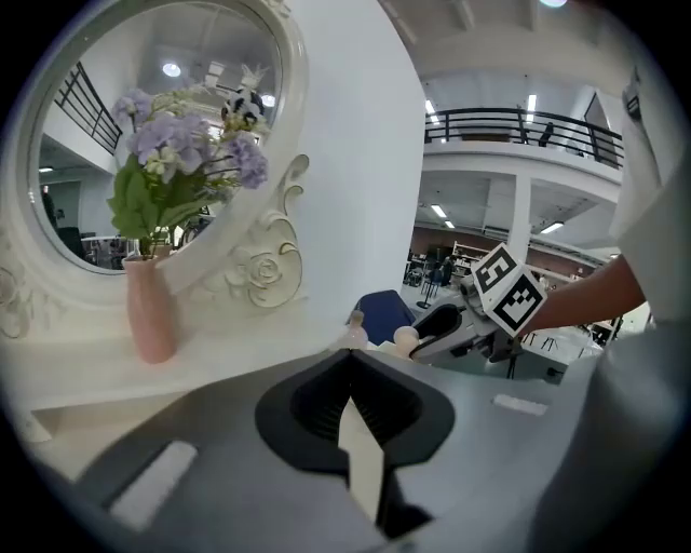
### Is the spot at pixel (x=330, y=323) nearer the camera than the spot at pixel (x=445, y=304), or is it the reverse?
A: the spot at pixel (x=330, y=323)
B: the spot at pixel (x=445, y=304)
B

### Which is at a greater distance from the camera, the spot at pixel (x=245, y=178) or the spot at pixel (x=244, y=294)?
A: the spot at pixel (x=244, y=294)
B: the spot at pixel (x=245, y=178)
A

### What's the camera depth reading for the spot at pixel (x=224, y=202)?
A: 4.7 inches
B: 1.7 inches
C: 7.7 inches
D: 2.8 inches
C

